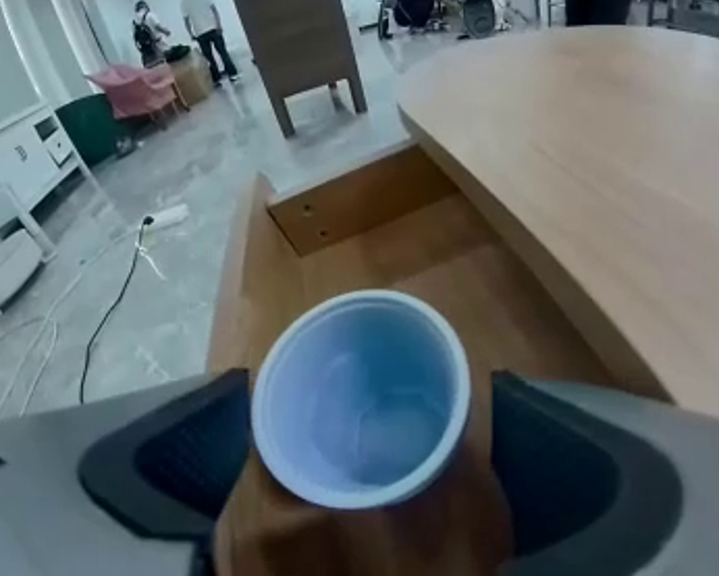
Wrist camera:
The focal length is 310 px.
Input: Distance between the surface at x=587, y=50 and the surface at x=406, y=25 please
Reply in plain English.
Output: The distance separating the surface at x=587, y=50 and the surface at x=406, y=25 is roughly 4.36 metres.
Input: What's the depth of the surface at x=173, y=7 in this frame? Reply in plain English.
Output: The surface at x=173, y=7 has a depth from the camera of 3.65 metres.
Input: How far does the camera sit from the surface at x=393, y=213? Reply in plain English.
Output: The surface at x=393, y=213 has a depth from the camera of 0.27 metres.
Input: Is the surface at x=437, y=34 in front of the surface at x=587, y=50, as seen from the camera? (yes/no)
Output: No.
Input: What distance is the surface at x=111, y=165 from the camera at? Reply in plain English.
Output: From the viewpoint of this photo, the surface at x=111, y=165 is 2.23 metres away.
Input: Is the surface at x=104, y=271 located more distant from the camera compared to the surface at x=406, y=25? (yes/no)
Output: No.
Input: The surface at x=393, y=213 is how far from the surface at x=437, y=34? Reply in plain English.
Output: The straight-line distance between the surface at x=437, y=34 and the surface at x=393, y=213 is 4.10 metres.
